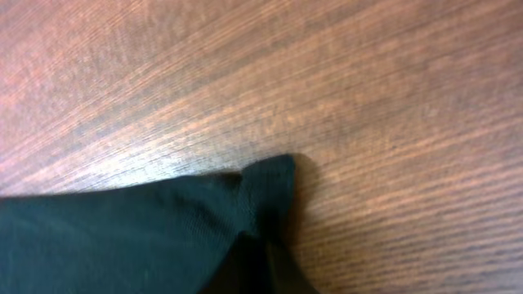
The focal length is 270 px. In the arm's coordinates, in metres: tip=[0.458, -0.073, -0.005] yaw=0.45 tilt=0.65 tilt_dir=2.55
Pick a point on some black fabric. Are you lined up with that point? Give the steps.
Black fabric: at (139, 239)
Spot straight below the gripper: (262, 241)
Gap right in the image ≈ -0.067 m
Gap up in the image ≈ -0.007 m
Image right, in the arm's axes = (cos(yaw), sin(yaw)) = (cos(0.45), sin(0.45)) = (0.900, 0.435)
Image up, in the arm's axes = (-sin(yaw), cos(yaw)) = (-0.435, 0.900)
Move = gap right × image right + gap up × image up = -0.067 × (0.900, 0.435) + (-0.007) × (-0.435, 0.900) = (-0.057, -0.035) m
Goal = tip + move = (0.458, -0.073) + (-0.057, -0.035) = (0.401, -0.108) m
Length of the move = √((-0.057)² + (-0.035)²) = 0.067 m
Lined up (within 0.02 m)? 0.067 ≥ 0.02, so no
